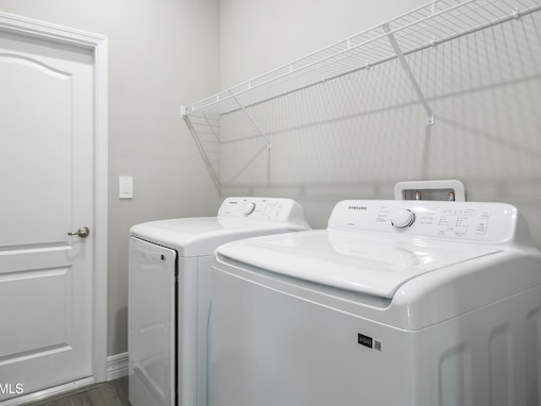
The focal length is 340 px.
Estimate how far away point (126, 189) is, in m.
2.125
